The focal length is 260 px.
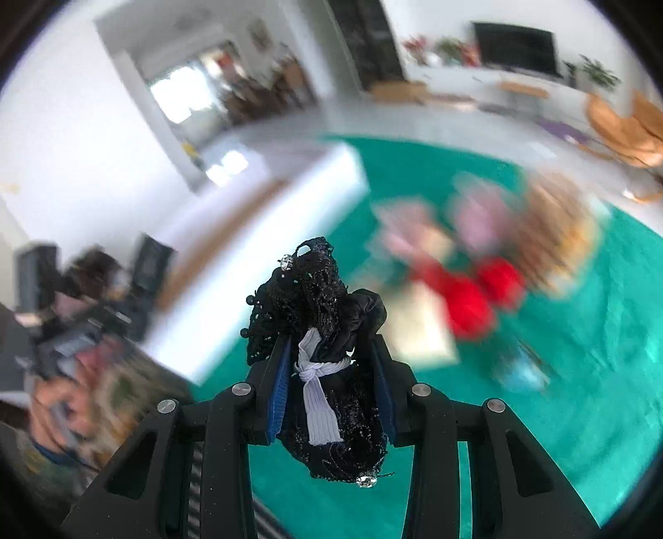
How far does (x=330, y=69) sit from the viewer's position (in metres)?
3.110

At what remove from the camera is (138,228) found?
1.747m

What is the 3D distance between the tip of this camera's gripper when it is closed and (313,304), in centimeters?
2.8

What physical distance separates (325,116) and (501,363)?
3348 mm

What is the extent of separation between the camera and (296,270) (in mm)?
126

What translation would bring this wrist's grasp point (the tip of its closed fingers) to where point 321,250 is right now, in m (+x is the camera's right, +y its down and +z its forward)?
(-0.005, -0.049, 0.003)

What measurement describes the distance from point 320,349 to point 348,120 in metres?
2.928

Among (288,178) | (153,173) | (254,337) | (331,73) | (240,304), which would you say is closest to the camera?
(254,337)

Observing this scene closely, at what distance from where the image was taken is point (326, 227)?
1.454ft

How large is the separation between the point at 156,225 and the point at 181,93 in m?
3.388

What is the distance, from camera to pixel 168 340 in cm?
29.7

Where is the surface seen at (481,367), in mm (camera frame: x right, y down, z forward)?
(169, 102, 232)

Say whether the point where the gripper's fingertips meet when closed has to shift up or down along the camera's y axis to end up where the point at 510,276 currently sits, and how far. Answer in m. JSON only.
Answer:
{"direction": "up", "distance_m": 0.035}

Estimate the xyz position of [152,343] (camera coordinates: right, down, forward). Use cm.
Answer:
(-23.8, 9.4, 28.0)

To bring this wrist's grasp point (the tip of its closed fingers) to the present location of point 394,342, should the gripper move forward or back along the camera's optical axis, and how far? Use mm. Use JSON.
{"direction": "forward", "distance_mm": 131}

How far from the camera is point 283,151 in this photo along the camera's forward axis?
0.583 m

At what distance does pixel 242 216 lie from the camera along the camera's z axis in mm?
616

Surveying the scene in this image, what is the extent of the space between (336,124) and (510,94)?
1.923m

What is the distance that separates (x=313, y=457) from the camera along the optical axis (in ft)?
0.300

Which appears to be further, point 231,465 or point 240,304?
point 240,304

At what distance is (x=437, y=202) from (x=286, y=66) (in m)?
4.384

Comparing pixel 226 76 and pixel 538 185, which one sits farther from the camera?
pixel 226 76

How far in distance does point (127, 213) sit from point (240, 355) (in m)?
2.104

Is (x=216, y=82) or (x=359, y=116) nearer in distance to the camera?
(x=359, y=116)

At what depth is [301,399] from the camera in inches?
3.99

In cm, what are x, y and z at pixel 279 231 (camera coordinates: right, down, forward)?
(-7.3, -6.5, 37.7)

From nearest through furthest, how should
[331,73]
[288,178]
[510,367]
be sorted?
[510,367] → [288,178] → [331,73]
